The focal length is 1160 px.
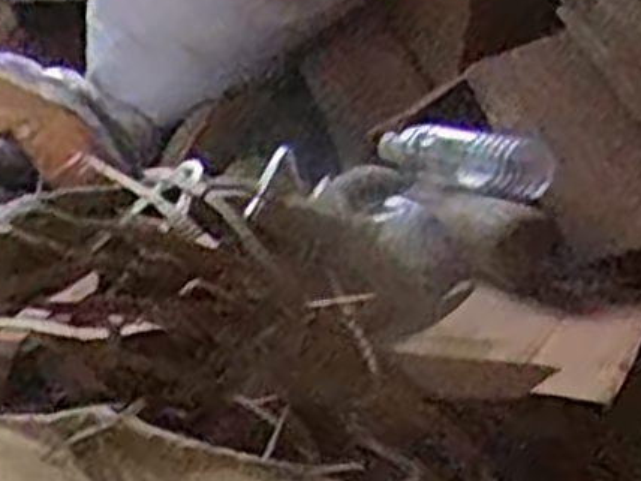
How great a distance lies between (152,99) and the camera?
2135 mm

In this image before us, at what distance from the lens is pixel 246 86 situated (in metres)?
2.065

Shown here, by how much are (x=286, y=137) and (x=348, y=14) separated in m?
0.339

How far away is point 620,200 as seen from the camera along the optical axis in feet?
4.257

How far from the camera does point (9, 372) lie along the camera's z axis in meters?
0.762

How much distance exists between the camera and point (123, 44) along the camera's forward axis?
2.055 metres

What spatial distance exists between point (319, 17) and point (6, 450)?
1.290 m

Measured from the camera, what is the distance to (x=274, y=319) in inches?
34.17

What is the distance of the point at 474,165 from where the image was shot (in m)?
1.199

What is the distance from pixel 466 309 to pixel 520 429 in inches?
7.69

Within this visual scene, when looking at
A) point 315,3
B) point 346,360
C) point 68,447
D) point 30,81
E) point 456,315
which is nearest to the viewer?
point 68,447

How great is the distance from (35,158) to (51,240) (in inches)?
50.01

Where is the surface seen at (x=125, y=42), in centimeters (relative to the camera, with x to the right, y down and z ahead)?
(-33.7, -34.2, 205.0)

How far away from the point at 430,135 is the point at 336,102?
0.794m

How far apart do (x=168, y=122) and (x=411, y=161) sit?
1009 mm

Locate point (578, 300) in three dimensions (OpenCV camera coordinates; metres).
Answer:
(0.252, 0.058, 1.119)

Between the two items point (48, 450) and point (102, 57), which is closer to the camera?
point (48, 450)

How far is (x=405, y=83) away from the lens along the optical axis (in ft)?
6.024

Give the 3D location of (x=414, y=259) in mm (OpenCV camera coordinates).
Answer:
(93, 19, 1153)

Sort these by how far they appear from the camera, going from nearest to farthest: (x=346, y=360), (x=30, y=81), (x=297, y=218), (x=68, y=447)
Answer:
1. (x=68, y=447)
2. (x=346, y=360)
3. (x=297, y=218)
4. (x=30, y=81)

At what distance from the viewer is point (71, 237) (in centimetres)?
88.5

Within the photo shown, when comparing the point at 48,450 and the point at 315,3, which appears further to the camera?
the point at 315,3

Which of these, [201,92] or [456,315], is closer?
[456,315]
